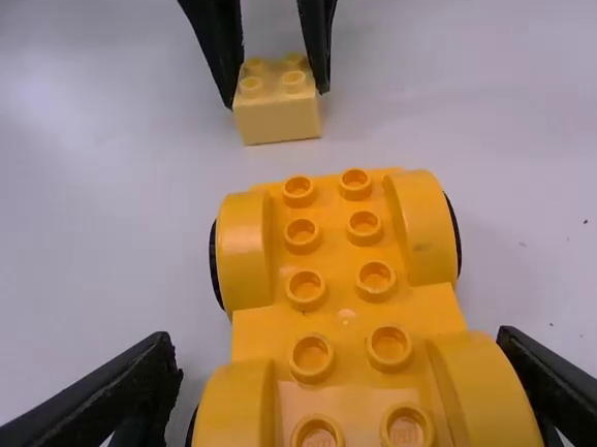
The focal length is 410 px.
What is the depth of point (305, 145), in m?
0.165
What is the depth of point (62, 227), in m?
0.145
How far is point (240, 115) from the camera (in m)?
0.158
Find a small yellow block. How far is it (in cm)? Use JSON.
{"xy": [276, 101], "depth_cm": 15.3}
